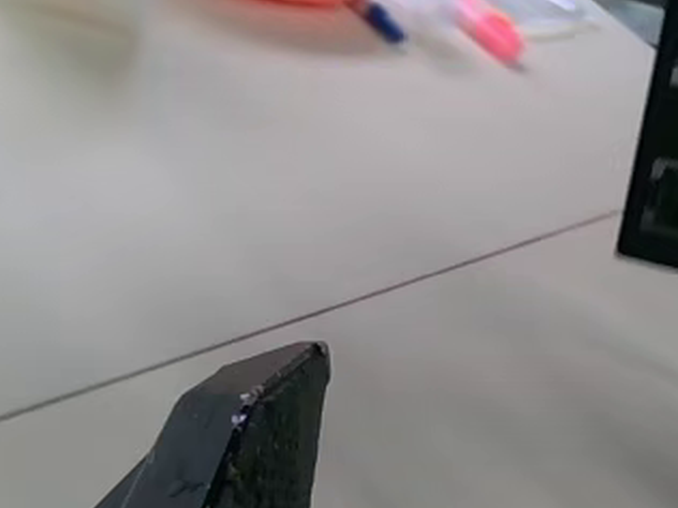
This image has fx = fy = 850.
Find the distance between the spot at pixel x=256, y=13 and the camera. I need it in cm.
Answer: roughly 52 centimetres
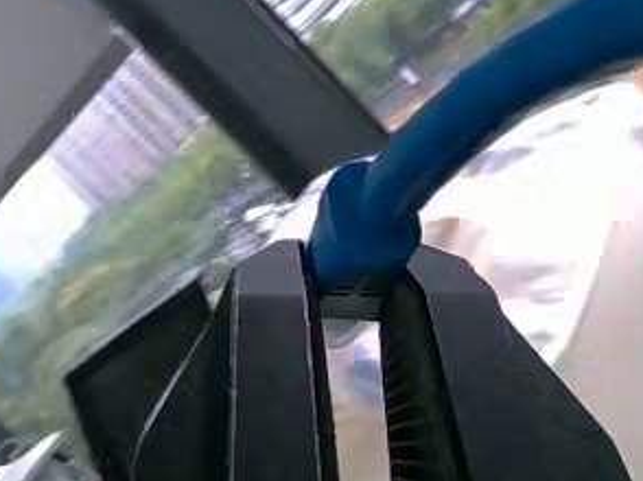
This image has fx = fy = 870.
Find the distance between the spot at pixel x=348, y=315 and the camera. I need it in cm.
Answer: roughly 9 centimetres
